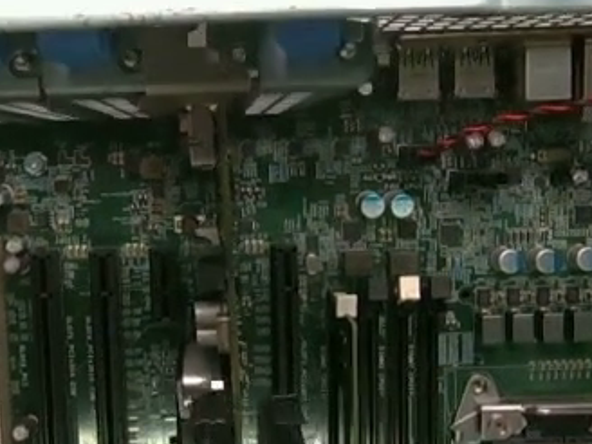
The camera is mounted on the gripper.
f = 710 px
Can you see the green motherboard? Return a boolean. True
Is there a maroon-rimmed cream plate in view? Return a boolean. False
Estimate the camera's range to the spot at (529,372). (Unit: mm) 260 mm.
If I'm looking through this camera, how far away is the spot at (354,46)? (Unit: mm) 132 mm.
